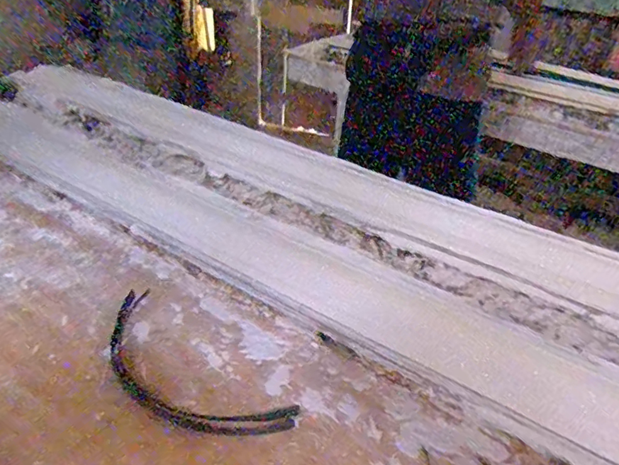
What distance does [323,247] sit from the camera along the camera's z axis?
1.934 feet

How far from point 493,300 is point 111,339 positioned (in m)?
0.424

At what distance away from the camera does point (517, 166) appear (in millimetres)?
1219

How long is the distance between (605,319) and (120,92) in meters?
0.893

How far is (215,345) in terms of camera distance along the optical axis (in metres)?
0.506

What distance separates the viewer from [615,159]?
1217 mm

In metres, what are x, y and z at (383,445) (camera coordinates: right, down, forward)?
(0.065, 0.185, 0.423)

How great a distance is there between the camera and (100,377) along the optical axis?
1.527 ft

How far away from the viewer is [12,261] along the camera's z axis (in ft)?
1.975

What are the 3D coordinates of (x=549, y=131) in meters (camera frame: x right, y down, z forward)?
(0.623, -0.262, 1.258)

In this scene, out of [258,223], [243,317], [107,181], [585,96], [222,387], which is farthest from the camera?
[585,96]

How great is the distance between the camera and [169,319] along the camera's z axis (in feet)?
1.737

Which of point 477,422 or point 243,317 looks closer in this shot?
point 477,422

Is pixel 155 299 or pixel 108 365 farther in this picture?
pixel 155 299

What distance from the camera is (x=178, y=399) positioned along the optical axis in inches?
17.70

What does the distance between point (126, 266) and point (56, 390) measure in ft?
0.597

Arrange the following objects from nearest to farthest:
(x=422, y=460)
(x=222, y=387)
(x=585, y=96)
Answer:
(x=422, y=460), (x=222, y=387), (x=585, y=96)

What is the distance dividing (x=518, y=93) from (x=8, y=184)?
45.64 inches

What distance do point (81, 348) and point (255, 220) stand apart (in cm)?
24.6

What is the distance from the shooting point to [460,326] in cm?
50.4

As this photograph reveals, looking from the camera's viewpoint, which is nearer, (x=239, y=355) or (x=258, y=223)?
(x=239, y=355)

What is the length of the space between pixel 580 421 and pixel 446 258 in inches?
8.69

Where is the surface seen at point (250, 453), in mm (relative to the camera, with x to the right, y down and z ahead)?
(-50, 187, 409)
